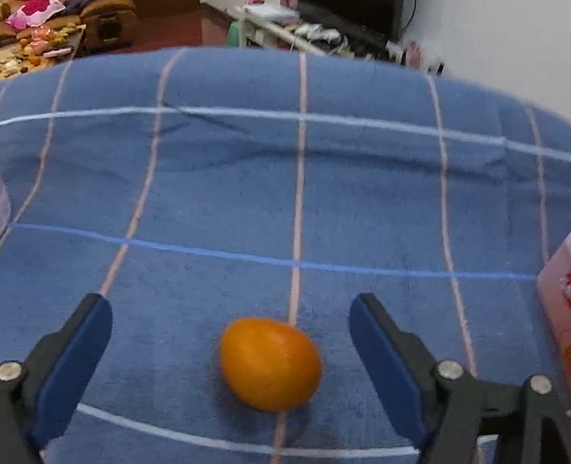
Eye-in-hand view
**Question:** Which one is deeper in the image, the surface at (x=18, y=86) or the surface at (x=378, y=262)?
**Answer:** the surface at (x=18, y=86)

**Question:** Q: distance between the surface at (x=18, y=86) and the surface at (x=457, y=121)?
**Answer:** 34.8 cm

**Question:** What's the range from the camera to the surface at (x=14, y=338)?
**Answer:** 12.6 cm

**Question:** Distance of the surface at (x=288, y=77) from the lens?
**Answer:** 20.8 cm

